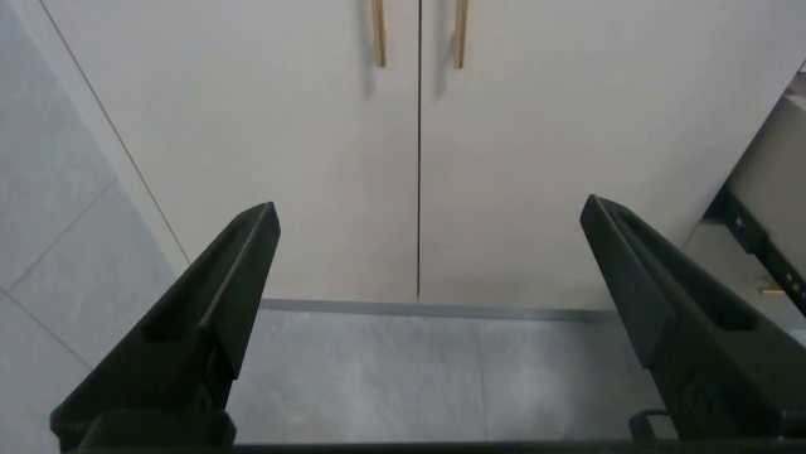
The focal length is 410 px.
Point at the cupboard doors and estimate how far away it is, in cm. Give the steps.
Pixel: (568, 139)
Edges: (422, 155), (741, 155)
Apparent span = 741 - 422 = 319 px
True span ≈ 41.6 cm
Distance = focal length × true span / apparent span = 410 × 41.6 / 319 = 53.5 cm
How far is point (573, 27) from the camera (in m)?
0.437
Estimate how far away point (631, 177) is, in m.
0.569
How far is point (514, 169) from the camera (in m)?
0.573
